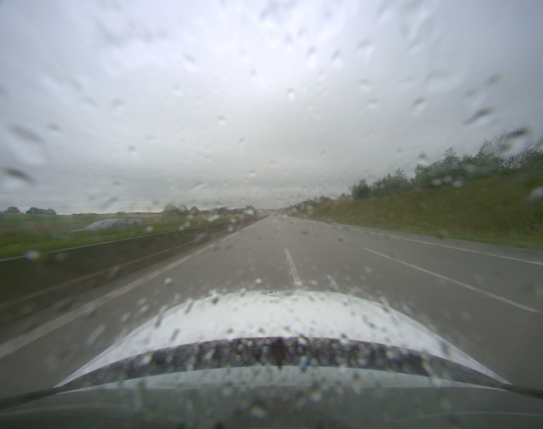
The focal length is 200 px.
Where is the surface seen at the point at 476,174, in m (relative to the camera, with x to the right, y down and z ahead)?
(24.35, -4.61, 24.60)

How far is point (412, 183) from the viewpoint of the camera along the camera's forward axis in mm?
40900

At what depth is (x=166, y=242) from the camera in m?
7.46

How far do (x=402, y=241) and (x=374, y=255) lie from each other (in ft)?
15.8

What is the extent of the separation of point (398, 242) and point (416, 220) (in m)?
13.6

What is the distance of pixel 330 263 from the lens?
6325mm

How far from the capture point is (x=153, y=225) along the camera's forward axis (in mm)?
11053

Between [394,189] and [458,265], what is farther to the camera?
[394,189]

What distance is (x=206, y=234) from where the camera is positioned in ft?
38.7

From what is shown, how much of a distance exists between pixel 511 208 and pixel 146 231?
2189 cm

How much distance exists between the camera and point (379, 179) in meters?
52.7

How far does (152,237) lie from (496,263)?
10.8 m

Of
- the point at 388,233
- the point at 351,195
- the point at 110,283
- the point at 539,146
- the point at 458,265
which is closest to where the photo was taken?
the point at 110,283

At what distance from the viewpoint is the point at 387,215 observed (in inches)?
1127

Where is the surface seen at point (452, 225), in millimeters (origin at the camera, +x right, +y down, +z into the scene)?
(14325, 967, 16412)

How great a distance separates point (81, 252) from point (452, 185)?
1389 inches

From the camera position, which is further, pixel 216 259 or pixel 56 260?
pixel 216 259

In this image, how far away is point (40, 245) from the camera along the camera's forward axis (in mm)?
4546

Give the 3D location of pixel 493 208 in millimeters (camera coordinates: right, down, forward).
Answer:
(17005, -368, 15841)

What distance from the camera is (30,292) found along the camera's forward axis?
10.7 ft

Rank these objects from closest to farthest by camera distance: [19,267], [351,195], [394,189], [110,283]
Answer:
[19,267] < [110,283] < [394,189] < [351,195]

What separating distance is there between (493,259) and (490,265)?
1.02 m

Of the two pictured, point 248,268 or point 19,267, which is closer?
point 19,267
